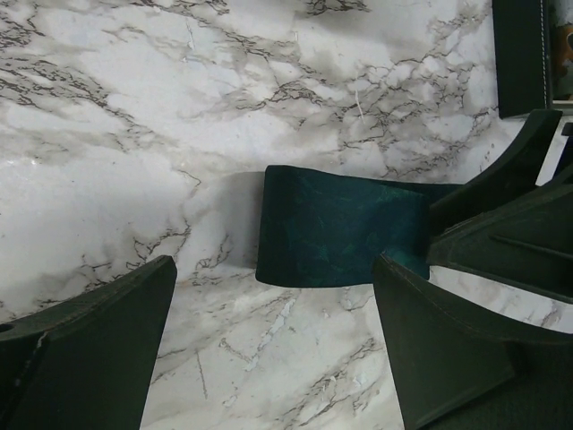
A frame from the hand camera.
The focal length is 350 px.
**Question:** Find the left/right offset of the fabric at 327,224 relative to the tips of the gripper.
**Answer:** 2.7 cm right

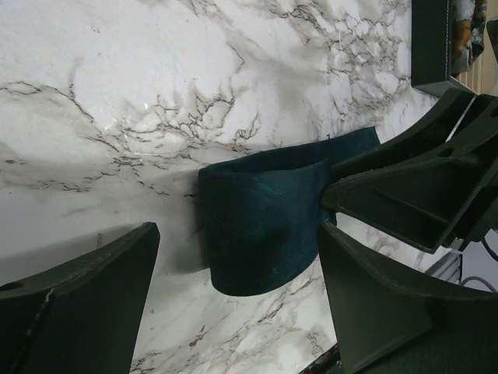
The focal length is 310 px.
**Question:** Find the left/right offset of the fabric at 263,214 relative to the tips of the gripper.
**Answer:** 1.2 cm right

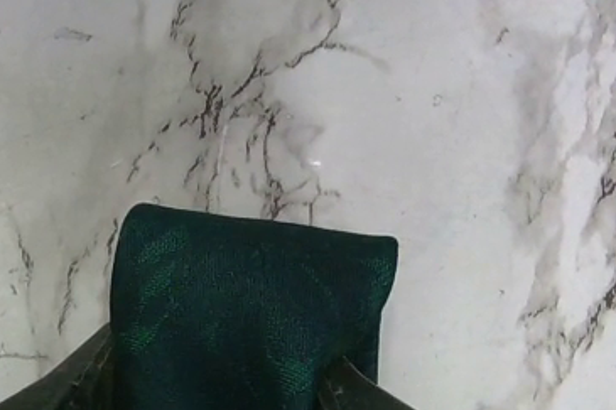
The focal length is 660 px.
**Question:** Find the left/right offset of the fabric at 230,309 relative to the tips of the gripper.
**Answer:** 0.4 cm right

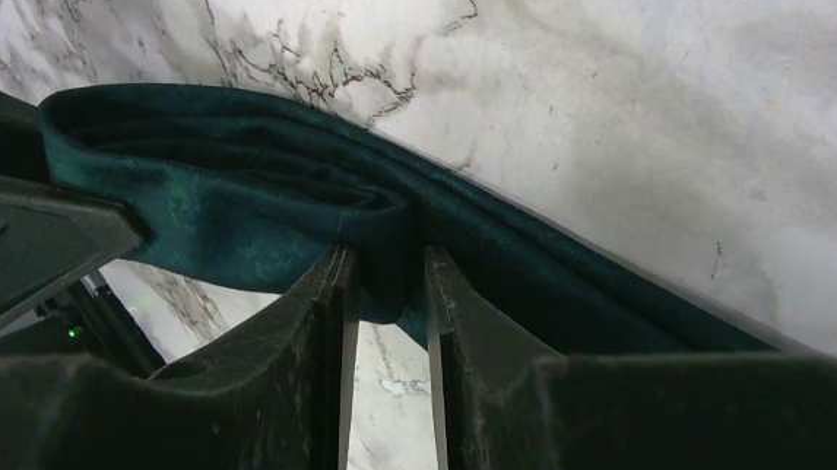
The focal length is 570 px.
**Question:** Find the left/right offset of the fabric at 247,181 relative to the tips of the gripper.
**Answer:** 3.6 cm left

